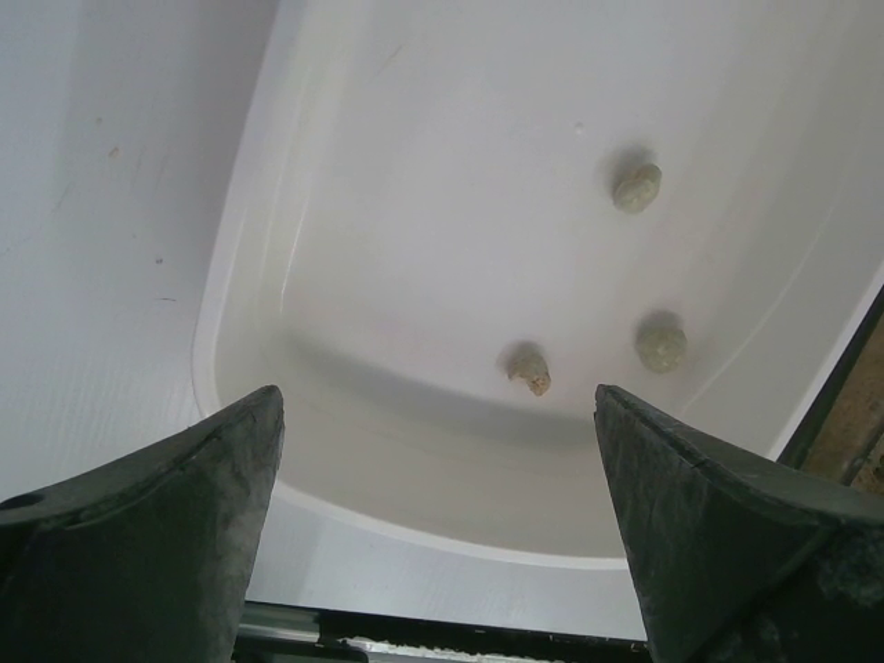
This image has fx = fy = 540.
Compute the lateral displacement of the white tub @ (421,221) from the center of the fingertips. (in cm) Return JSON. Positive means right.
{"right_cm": -1.1}
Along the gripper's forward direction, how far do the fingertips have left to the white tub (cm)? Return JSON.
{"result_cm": 16.9}
